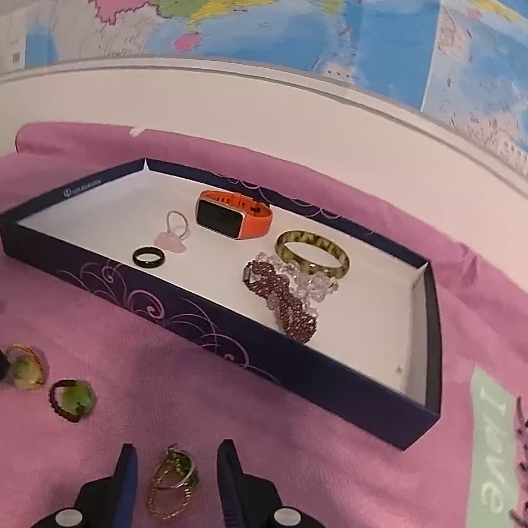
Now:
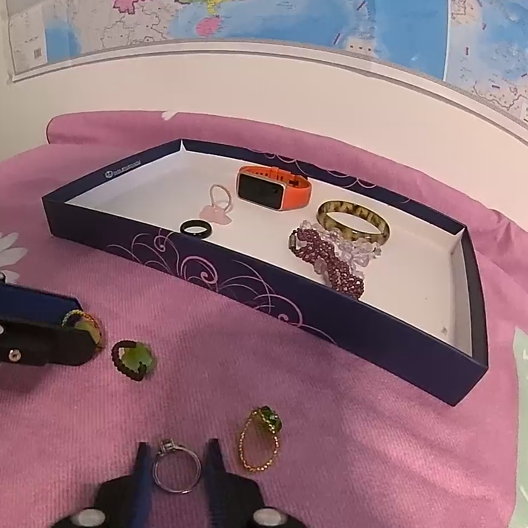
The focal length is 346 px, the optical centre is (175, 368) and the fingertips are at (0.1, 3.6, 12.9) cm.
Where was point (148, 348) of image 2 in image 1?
[88, 387]
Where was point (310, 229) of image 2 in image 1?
[266, 262]
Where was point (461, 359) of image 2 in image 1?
[410, 407]
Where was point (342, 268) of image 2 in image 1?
[295, 306]
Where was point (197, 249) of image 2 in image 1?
[144, 282]
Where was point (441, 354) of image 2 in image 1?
[390, 401]
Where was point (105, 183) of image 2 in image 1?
[62, 202]
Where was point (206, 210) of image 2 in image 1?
[161, 237]
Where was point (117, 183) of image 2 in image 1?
[74, 202]
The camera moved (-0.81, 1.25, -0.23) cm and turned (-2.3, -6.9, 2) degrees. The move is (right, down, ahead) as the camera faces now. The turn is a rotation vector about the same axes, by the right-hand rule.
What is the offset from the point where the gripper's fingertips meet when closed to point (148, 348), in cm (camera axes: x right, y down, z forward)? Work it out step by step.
In image 1: (88, 387)
Lens distortion: small
Corrected for the turn = (88, 387) rotated by (2.3, 6.9, -2) degrees = (132, 375)
Disparity in y = 375 - 348 = 27 px
Pixels from centre = 375 - 368 = 7 px
Depth = (focal length * move down - pixels from centre * move ahead) / disparity = (346 * 1.25 - 7 * (-0.23)) / 27 = (432.5 - (-1.61)) / 27 = 434.11 / 27 = 16.1 cm
Right of the camera = (x - centre x) * depth / focal length = (148 - 175) * 16.1 / 346 = -1.3 cm
Down from the camera = (y - centre y) * depth / focal length = (348 - 368) * 16.1 / 346 = -0.9 cm
From the fingertips = (right, down, depth) - fingertips = (-1.3, -0.9, 16.1) - (0.1, 3.6, 12.9) = (-1.4, -4.5, 3.2) cm
Between the fingers? no
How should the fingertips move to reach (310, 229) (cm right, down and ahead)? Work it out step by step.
In image 1: (266, 262)
Lens distortion: too large to triangulate
Depth ≈ 20.8 cm
Right of the camera ≈ 9.1 cm
Down from the camera ≈ -9.4 cm
From the fingertips = (right, down, depth) - fingertips = (9.1, -9.4, 20.8) - (0.1, 3.6, 12.9) = (9.0, -13.0, 7.9) cm
Between the fingers? no
